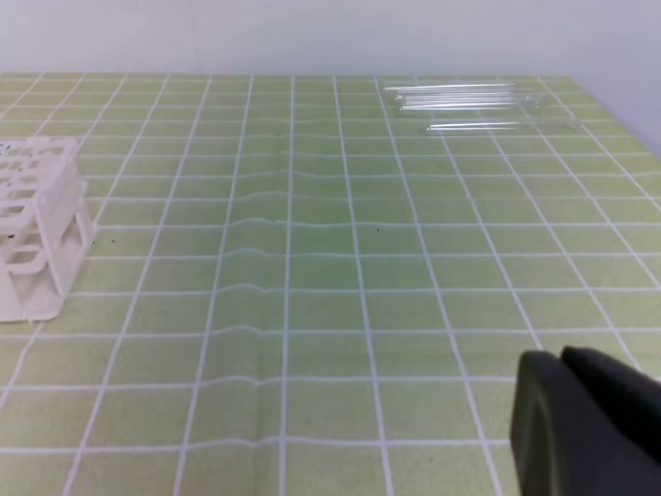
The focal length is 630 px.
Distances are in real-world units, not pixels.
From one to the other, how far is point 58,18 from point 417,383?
0.599 meters

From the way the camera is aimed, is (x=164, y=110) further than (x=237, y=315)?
Yes

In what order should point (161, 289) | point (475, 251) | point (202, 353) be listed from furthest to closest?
point (475, 251) > point (161, 289) > point (202, 353)

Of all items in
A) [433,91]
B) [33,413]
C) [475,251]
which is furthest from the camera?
[433,91]

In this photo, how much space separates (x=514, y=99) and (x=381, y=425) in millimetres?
482

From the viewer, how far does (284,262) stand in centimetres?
41.4

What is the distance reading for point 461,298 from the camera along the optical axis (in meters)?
0.388

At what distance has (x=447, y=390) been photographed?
324 millimetres

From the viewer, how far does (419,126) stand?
60.8 cm

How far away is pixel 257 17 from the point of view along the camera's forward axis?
2.270 ft

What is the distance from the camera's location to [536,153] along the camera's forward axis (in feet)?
1.847

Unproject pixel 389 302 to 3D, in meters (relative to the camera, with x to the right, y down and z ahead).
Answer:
(0.043, 0.023, 0.383)

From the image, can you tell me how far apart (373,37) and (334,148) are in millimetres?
214

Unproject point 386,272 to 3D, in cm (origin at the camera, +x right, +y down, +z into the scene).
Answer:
(4.4, 0.5, 40.9)

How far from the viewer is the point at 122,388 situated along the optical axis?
32.0cm

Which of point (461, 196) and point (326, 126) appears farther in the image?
point (326, 126)

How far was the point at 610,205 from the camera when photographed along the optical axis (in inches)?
19.30

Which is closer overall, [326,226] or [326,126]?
[326,226]

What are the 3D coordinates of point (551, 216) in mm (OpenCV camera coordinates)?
(174, -37, 474)

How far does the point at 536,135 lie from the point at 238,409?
1.390ft

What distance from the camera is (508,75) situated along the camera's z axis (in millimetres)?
732

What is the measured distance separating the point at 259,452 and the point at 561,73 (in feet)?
2.044

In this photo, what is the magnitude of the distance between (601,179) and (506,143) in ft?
0.304
